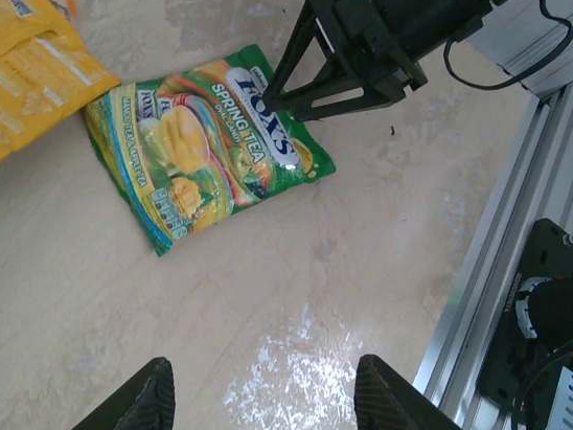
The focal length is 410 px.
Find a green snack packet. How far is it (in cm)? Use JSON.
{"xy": [190, 143], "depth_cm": 30.3}
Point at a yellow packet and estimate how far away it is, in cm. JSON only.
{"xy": [29, 74], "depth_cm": 27.5}
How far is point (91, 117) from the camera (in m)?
0.298
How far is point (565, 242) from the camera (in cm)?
41.3
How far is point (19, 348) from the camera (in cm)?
26.2
